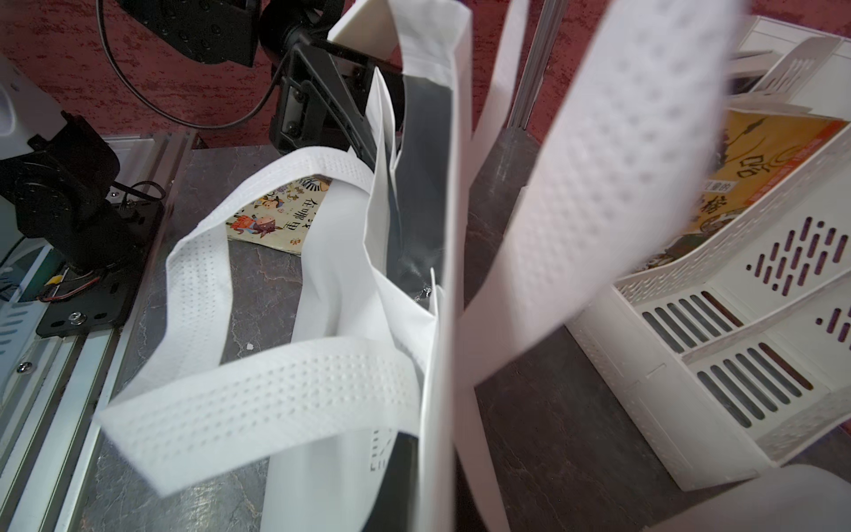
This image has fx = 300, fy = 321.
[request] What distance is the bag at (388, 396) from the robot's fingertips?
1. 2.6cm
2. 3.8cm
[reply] 1. 2.6cm
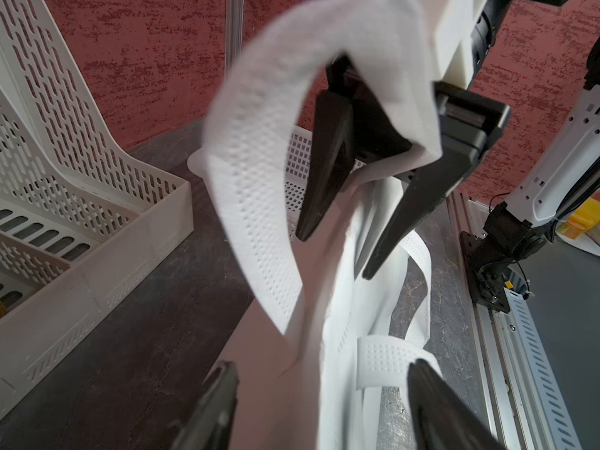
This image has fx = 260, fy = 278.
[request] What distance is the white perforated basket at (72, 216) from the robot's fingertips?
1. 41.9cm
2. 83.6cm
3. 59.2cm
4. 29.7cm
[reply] 1. 41.9cm
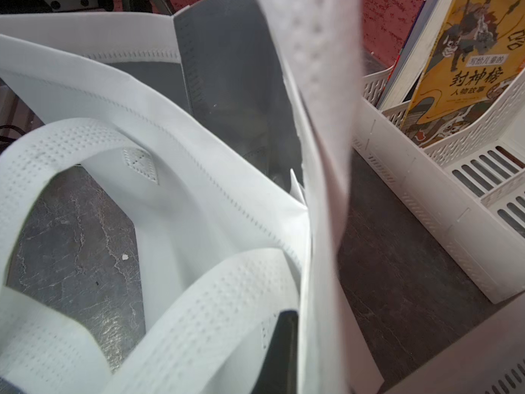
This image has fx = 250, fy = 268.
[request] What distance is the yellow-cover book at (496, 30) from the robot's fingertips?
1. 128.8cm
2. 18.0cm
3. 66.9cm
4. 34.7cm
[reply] 4. 34.7cm
